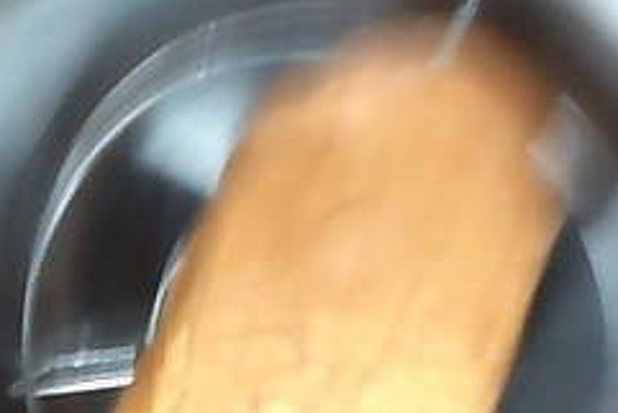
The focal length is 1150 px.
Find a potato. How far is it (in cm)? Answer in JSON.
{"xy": [319, 380], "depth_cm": 18.9}
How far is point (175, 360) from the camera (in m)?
0.20
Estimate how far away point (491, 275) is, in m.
0.19
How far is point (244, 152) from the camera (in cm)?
20.2
